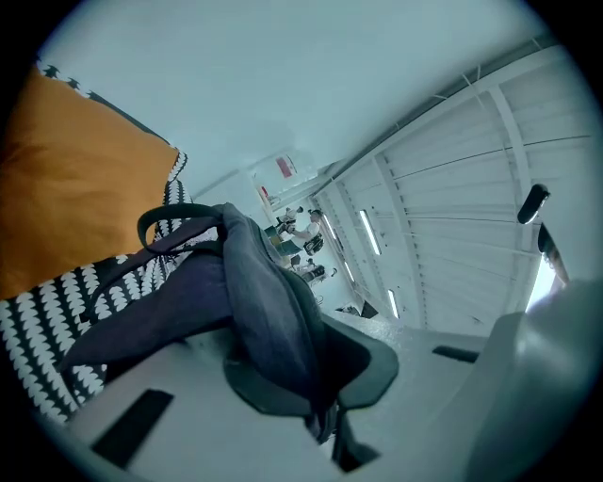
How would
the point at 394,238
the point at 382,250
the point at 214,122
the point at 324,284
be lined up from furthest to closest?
the point at 324,284
the point at 382,250
the point at 394,238
the point at 214,122

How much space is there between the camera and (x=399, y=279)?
11.020ft

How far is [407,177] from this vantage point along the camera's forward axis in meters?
1.823

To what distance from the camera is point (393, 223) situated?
2.705 meters

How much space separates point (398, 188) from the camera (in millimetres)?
2128

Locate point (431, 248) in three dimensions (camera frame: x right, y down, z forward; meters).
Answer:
(2.230, 0.115, 1.958)

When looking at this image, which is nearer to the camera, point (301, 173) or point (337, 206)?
point (301, 173)

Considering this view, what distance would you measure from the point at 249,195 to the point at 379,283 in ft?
16.307

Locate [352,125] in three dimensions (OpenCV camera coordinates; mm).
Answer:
(463, -1071, 1059)

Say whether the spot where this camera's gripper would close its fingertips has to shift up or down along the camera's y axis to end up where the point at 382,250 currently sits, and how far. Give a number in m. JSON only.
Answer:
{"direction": "down", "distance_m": 0.207}

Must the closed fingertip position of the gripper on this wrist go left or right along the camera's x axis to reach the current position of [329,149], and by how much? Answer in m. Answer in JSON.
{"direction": "right", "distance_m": 0.301}

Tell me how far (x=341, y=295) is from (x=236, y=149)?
559.5cm

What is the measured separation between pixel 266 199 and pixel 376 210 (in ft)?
9.390

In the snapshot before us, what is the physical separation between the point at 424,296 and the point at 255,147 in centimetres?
401.7

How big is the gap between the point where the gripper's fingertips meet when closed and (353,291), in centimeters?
589.7

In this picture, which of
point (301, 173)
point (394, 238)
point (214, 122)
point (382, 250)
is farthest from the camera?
point (382, 250)

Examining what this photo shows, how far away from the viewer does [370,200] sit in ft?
10.078

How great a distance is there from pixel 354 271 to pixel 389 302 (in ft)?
5.511

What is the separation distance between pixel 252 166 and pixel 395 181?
230.8 cm

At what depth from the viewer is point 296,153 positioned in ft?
3.155

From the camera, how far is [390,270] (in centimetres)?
361.8

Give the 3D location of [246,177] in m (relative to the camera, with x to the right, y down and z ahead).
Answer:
(-0.391, -0.447, 0.905)

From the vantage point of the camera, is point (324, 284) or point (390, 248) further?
point (324, 284)

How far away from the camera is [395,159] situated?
1849mm

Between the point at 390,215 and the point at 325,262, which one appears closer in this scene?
the point at 390,215

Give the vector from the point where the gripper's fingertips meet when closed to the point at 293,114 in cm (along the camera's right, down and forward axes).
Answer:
(-5.9, -76.1, 52.4)

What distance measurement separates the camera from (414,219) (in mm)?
2110
